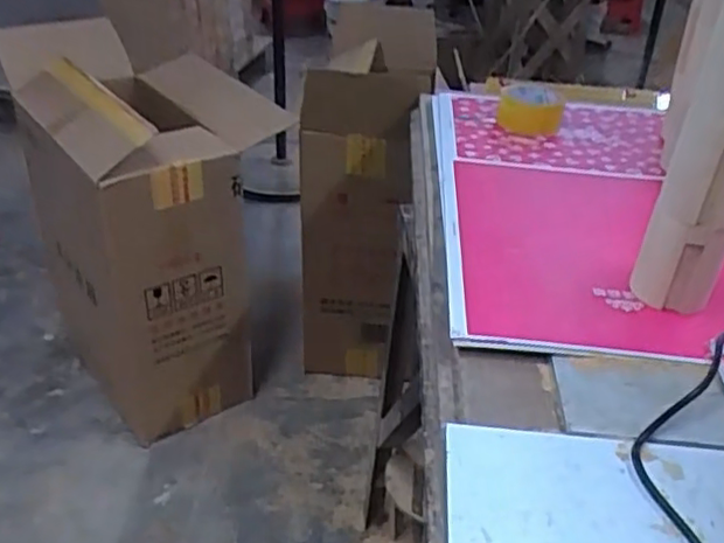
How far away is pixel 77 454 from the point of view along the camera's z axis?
1.45 meters

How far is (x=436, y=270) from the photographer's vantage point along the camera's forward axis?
81.4 cm

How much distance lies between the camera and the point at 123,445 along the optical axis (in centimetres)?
147.2

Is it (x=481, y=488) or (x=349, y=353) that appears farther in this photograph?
(x=349, y=353)

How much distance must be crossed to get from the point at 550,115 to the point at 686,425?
0.71 m

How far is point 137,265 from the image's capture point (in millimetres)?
1302

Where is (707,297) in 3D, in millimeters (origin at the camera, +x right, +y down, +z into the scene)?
(348, 26, 732)

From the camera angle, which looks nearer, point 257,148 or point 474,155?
point 474,155

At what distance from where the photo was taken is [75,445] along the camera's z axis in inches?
57.86

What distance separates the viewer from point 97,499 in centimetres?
137.1

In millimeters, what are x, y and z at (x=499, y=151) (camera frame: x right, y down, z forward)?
(200, -175, 1080)

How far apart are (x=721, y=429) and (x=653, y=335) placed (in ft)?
0.46

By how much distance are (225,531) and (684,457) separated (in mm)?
934

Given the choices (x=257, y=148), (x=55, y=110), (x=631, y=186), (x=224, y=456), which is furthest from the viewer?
(x=257, y=148)

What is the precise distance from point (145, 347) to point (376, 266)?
473 mm

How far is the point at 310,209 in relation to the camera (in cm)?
147.2

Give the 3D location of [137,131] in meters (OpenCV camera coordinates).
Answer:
(-0.351, -0.218, 1.188)

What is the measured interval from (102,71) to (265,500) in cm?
92.8

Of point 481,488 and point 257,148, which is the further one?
point 257,148

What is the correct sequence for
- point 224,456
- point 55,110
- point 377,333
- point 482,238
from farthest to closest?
point 377,333 → point 224,456 → point 55,110 → point 482,238

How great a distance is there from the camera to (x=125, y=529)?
4.337ft

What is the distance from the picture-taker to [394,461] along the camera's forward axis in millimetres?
1187

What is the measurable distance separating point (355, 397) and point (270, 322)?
0.841 ft
